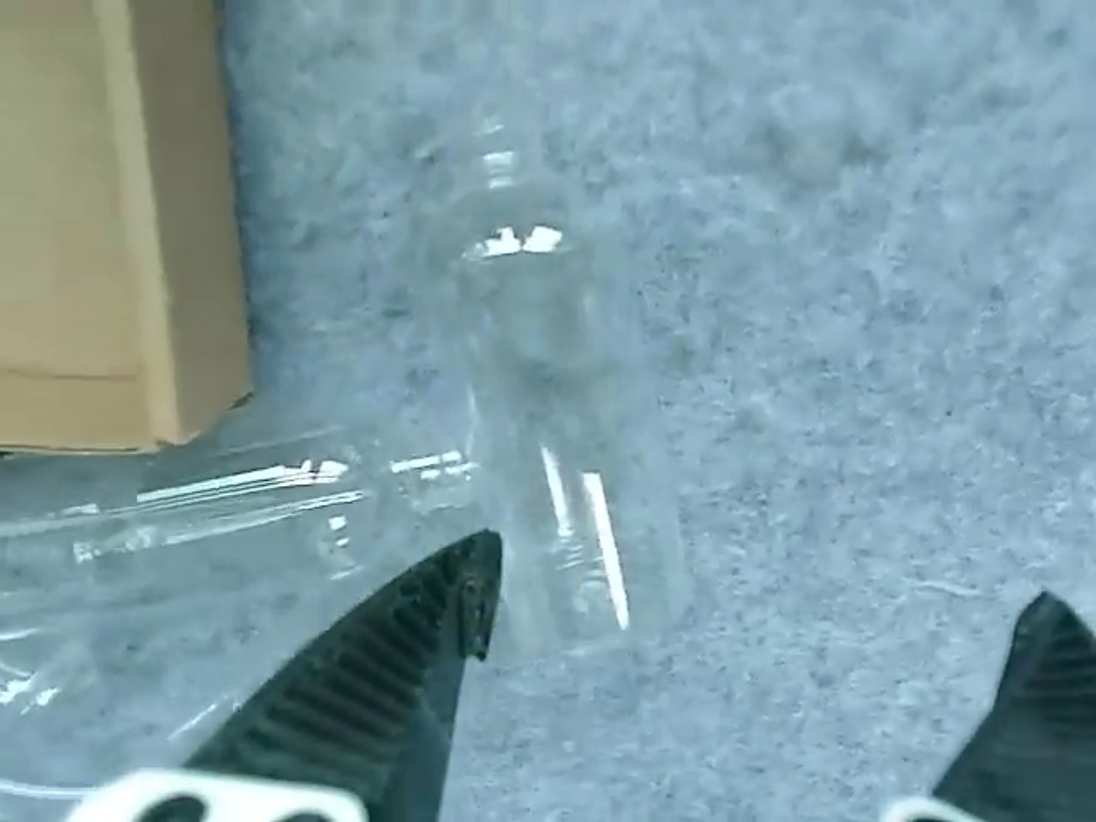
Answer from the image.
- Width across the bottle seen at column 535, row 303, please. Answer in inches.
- 1.6 in
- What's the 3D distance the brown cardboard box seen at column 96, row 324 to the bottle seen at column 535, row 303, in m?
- 0.101 m
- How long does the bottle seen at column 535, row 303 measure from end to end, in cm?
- 13.2 cm
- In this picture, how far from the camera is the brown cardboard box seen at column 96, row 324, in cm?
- 17.9 cm
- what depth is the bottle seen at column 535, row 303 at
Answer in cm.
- 17.7 cm
